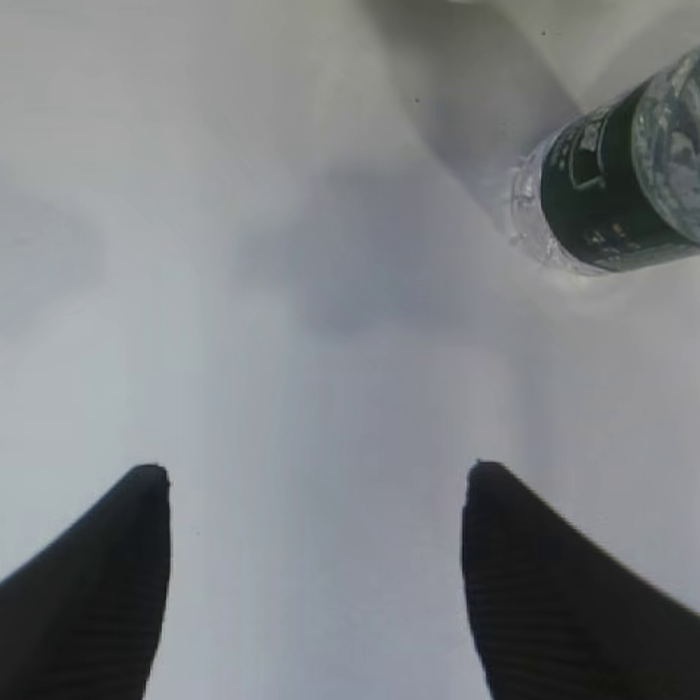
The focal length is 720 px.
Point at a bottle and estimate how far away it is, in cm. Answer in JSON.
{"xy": [656, 178], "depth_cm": 19.4}
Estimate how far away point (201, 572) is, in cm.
25.0
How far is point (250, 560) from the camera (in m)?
0.253
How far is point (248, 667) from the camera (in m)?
0.252
